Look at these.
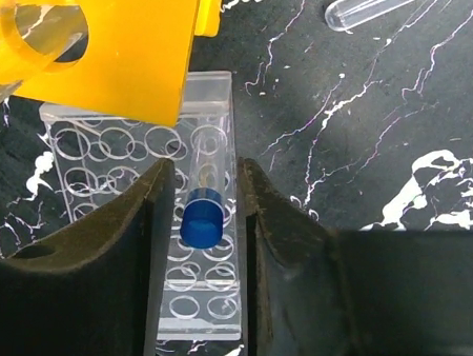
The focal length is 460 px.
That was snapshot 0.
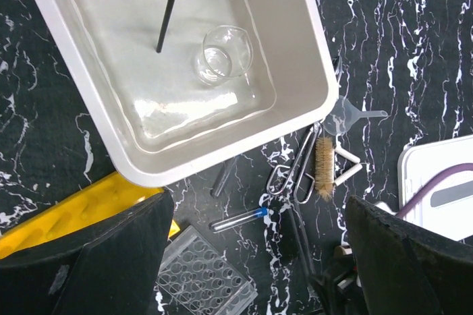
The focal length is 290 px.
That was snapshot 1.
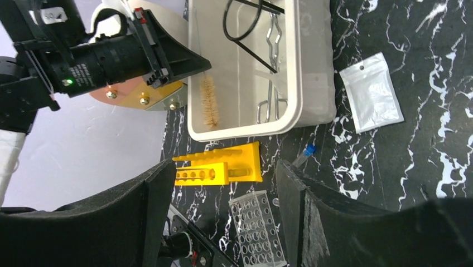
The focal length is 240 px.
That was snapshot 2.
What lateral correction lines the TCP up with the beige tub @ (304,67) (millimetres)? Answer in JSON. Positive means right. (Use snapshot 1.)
{"right_mm": 47}
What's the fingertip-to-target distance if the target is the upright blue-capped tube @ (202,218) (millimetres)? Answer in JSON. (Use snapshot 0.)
{"estimate_mm": 20}
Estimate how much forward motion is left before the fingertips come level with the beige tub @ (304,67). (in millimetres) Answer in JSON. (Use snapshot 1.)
{"estimate_mm": 186}
